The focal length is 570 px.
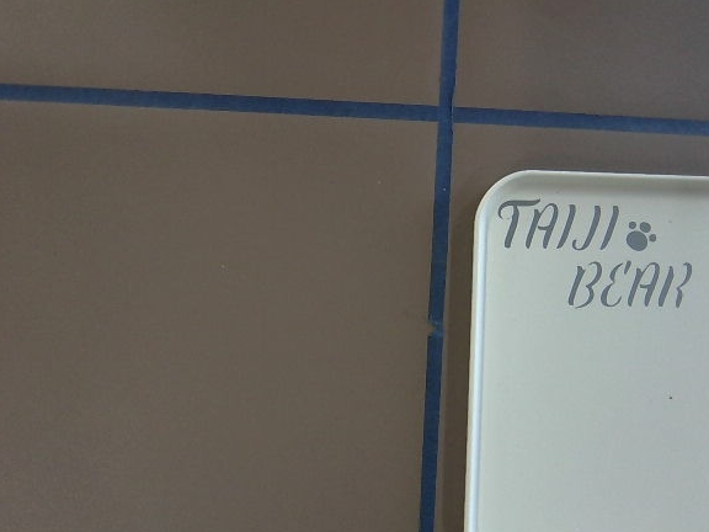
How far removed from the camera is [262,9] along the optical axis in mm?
352

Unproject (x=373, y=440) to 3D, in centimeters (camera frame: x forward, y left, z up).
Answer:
(36.9, -1.2, -11.2)

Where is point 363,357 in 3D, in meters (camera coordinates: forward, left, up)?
(0.366, -0.006, -0.059)

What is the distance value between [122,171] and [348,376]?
191 mm

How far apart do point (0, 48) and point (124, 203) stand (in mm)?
119

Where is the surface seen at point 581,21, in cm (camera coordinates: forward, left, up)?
(36.3, -14.4, 15.5)

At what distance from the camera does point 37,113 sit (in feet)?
1.140

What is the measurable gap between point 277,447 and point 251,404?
0.106 feet

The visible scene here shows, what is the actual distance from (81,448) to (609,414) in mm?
338

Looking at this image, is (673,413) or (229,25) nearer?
(229,25)

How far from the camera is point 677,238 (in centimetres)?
37.1

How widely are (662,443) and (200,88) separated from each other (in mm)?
374

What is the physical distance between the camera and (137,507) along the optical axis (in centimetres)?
36.3

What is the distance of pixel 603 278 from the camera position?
0.369 metres

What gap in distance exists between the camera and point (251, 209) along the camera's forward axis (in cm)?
35.8

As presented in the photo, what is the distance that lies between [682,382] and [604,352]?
0.056 m

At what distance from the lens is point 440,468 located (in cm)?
37.1

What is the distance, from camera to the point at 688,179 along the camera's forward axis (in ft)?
1.196

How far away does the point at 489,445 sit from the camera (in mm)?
368
